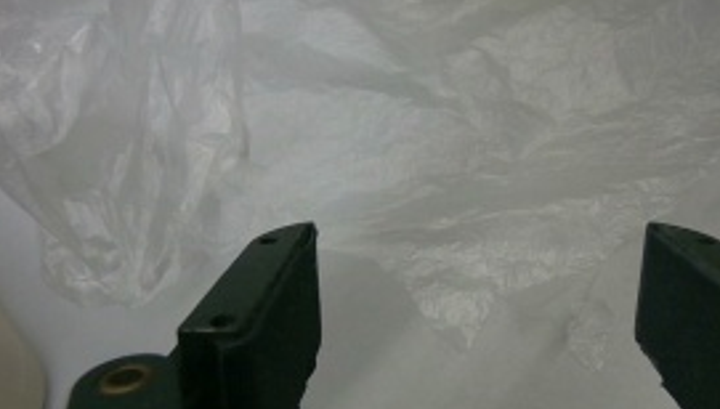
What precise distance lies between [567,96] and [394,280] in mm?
105

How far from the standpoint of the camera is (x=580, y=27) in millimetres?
251

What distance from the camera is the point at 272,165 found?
23.8cm

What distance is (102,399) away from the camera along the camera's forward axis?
65 millimetres

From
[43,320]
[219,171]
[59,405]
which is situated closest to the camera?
[59,405]

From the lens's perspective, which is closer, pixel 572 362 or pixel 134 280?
pixel 572 362

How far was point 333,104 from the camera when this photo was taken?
25.2 cm

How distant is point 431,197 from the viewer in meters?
0.210

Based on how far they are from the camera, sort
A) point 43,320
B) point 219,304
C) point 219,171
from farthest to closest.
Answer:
1. point 219,171
2. point 43,320
3. point 219,304

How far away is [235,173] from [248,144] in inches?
0.63

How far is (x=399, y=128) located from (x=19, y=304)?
154 millimetres

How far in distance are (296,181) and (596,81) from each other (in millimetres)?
128

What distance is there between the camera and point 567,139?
21.3 cm

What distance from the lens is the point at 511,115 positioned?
8.92 inches

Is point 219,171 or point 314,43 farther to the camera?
point 314,43

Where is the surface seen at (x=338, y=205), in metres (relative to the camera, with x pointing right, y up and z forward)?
(-0.007, -0.001, 0.217)

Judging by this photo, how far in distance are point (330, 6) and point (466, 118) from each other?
109mm

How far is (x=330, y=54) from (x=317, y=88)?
2.4cm

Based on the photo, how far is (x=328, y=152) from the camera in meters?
0.236

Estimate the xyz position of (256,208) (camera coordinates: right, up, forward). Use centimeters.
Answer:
(-3.8, -0.2, 22.6)

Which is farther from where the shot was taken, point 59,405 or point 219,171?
point 219,171

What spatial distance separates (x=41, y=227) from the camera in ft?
0.789

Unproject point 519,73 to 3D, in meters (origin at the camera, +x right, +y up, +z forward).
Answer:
(0.068, 0.056, 0.240)
